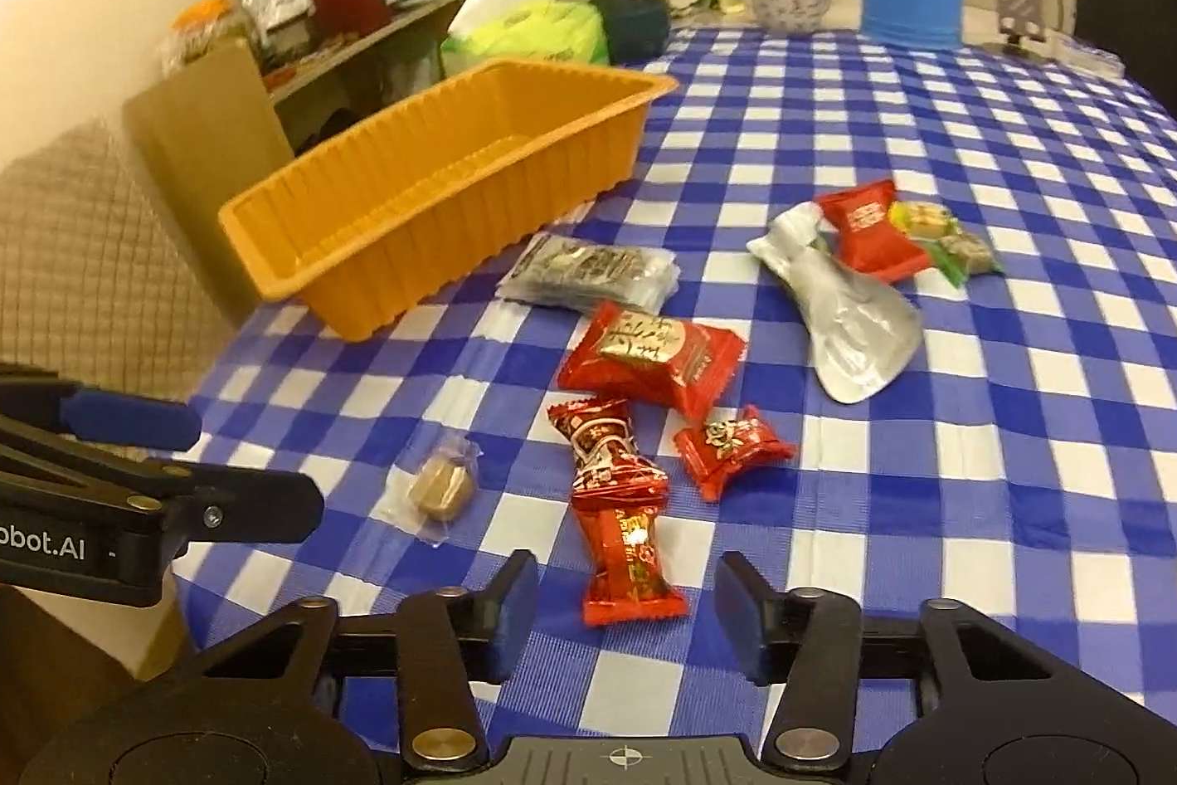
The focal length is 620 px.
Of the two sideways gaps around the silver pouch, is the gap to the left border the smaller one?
no
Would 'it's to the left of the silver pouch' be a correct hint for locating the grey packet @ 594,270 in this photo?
yes
